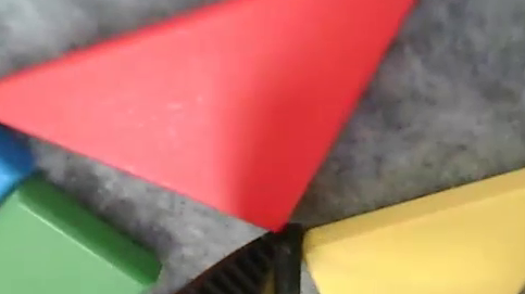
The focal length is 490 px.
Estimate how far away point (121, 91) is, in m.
0.096
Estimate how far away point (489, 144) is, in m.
0.104
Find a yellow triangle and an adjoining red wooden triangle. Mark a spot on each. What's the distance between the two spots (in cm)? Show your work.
Yellow triangle: at (416, 277), depth ≈ 11.4 cm
Adjoining red wooden triangle: at (223, 102), depth ≈ 9.6 cm
Difference across the image ≈ 5.6 cm
Depth difference = 11.4 − 9.6 = 1.8 cm
Straight-line distance = √(difference across the image² + depth difference²) = √(5.6² + 1.8²) = 5.9 cm
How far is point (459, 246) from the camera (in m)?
0.109
